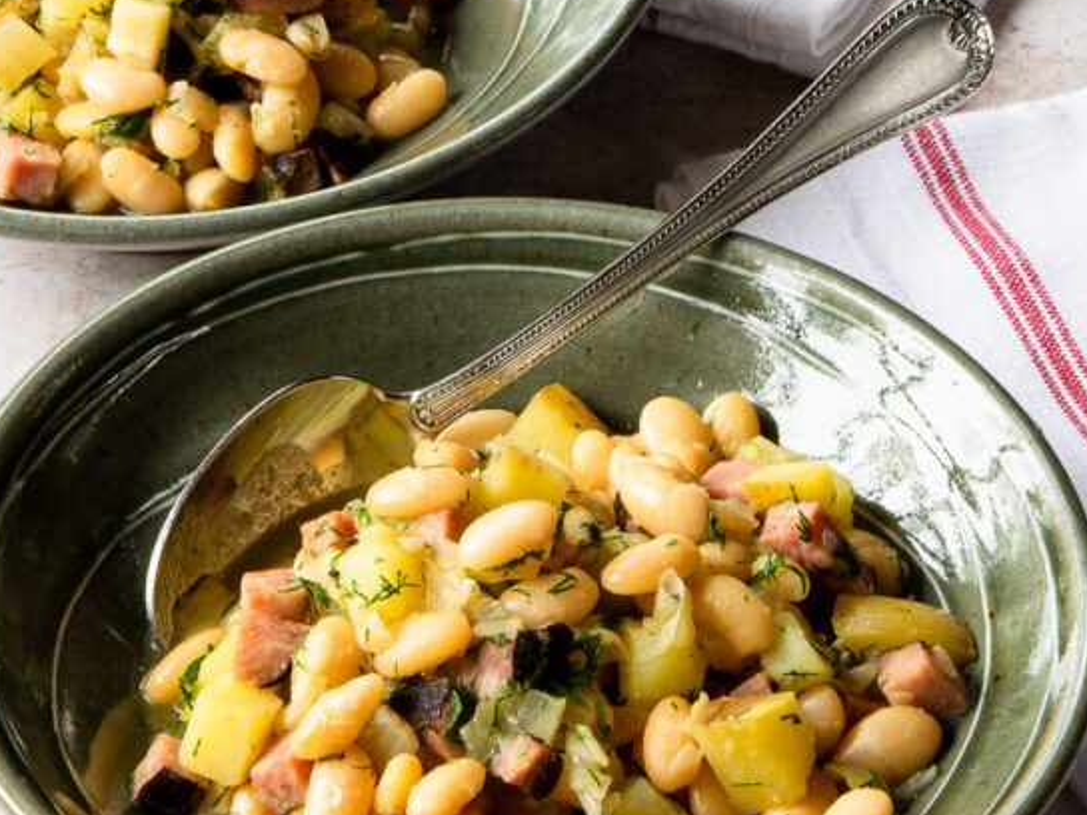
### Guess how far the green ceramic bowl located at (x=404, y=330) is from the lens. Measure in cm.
Roughly 66.3 cm.

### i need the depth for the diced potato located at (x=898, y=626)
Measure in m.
Roughly 0.613 m.

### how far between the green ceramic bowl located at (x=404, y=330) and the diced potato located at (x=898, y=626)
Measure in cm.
Roughly 10.8 cm.

